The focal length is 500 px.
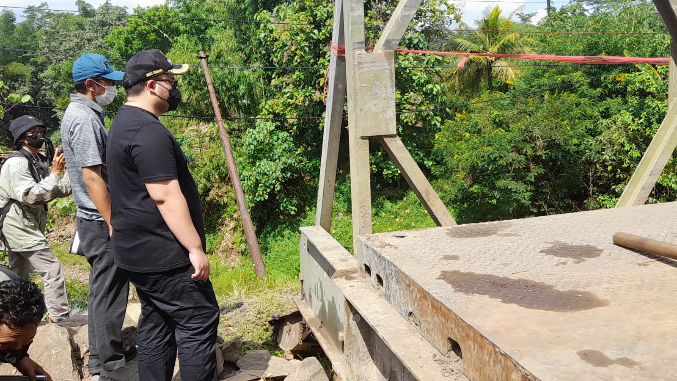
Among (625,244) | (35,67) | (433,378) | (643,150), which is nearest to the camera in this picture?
(433,378)

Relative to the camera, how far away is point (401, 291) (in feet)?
6.56

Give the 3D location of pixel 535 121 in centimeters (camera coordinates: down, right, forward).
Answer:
(-133, 380, 968)

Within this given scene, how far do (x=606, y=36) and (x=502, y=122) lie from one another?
3.01 m

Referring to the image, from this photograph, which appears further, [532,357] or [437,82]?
[437,82]

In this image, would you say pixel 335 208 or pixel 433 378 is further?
pixel 335 208

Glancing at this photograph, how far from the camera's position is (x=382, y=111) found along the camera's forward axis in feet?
9.28

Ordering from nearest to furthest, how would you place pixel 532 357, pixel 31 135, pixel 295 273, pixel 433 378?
1. pixel 532 357
2. pixel 433 378
3. pixel 31 135
4. pixel 295 273

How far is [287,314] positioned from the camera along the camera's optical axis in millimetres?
4164

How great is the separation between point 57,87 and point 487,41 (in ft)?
95.8

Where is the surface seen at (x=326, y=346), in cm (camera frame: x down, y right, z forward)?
(100, -8, 320)

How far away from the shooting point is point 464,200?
1130cm

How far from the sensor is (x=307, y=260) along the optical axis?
391 centimetres

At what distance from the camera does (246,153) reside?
1437 centimetres

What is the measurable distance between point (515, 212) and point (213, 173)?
959 centimetres

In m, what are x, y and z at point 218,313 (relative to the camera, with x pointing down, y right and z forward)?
(0.58, -0.57, 2.37)

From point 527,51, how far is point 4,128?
88.6ft

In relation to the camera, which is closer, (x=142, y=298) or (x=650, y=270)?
(x=650, y=270)

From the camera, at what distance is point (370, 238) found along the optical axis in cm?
251

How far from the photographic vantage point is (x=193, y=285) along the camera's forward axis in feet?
7.38

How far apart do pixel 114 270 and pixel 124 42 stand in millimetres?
30509

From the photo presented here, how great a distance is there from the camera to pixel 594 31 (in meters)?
10.9

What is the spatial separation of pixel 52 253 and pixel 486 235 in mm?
3019
